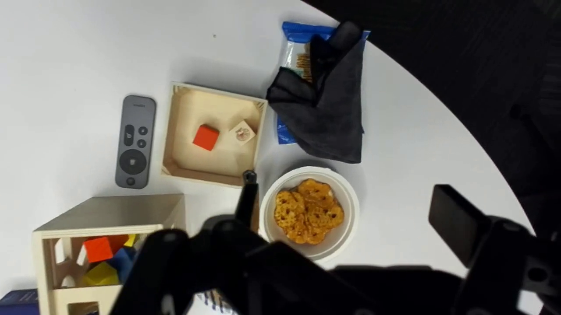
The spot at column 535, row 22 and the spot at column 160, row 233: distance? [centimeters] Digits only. 174.8
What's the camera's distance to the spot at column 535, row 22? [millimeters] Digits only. 1338
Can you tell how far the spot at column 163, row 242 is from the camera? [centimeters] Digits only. 10.4
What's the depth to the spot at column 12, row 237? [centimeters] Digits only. 49.1
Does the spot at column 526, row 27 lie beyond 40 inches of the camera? Yes
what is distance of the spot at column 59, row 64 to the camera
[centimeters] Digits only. 46.5
